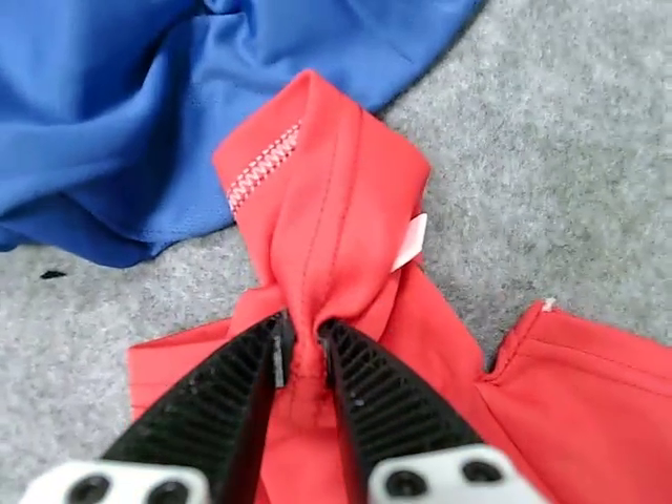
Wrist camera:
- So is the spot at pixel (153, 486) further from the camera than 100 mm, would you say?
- no
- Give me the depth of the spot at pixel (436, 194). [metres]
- 0.190 m
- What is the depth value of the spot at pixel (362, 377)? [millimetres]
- 104 mm
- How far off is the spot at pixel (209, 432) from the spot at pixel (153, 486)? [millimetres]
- 18 mm
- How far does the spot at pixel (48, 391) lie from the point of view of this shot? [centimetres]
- 19.1 cm
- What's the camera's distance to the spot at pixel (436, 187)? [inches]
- 7.5 in
